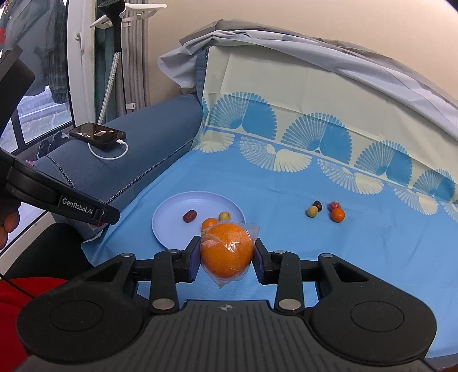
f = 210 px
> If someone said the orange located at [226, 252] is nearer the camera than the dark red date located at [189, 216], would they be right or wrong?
Right
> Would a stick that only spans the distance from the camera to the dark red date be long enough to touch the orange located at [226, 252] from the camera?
Yes
